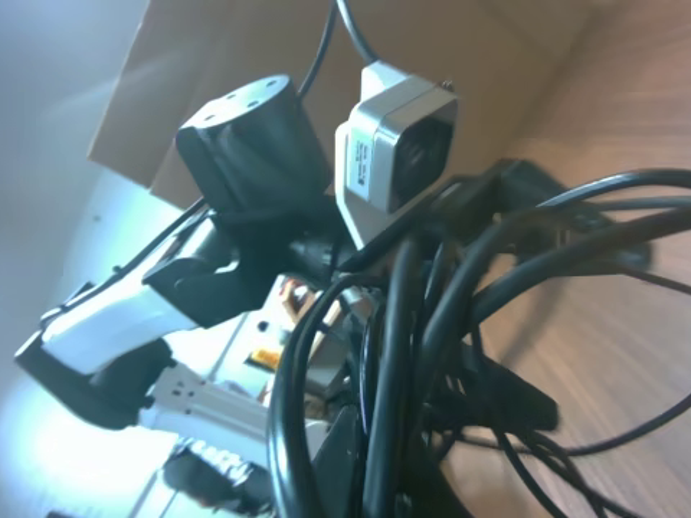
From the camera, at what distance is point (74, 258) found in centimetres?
263.3

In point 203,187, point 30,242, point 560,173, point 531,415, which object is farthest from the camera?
point 30,242

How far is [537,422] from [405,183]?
10.2cm

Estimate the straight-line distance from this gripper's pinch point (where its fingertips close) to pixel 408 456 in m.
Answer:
0.024

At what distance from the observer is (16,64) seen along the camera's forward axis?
2276 mm

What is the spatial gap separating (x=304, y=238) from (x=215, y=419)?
0.930 feet

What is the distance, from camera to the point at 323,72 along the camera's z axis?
3.025ft

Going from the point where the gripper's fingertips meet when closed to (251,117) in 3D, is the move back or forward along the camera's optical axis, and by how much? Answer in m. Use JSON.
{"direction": "forward", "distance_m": 0.139}

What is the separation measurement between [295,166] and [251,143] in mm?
26

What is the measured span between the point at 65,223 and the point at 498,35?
2459 mm

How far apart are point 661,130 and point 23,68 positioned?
2678 mm

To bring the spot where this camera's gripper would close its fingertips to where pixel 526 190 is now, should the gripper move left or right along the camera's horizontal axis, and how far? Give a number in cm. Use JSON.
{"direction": "right", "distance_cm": 8.3}

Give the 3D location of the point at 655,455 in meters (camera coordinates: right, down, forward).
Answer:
(0.238, 0.151, 0.337)

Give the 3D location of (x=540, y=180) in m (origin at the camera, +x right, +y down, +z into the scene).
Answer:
(0.098, -0.039, 0.225)

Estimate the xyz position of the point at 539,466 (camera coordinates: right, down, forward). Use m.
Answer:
(0.189, 0.203, 0.440)

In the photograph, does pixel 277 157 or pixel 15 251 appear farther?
pixel 15 251

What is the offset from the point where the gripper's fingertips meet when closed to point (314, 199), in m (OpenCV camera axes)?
(-0.024, -0.069, 0.174)

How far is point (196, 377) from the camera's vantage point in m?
0.497

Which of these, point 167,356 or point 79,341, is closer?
point 79,341

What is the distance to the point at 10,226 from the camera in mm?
2570

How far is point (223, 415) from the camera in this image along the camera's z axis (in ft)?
1.573

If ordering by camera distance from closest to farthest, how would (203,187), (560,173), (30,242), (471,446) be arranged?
(203,187) → (471,446) → (560,173) → (30,242)

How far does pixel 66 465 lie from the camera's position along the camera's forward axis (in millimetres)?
3026

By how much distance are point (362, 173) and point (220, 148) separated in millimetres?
95

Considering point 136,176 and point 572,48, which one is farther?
point 136,176

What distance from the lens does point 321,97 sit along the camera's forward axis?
93.9cm

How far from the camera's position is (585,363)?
449 millimetres
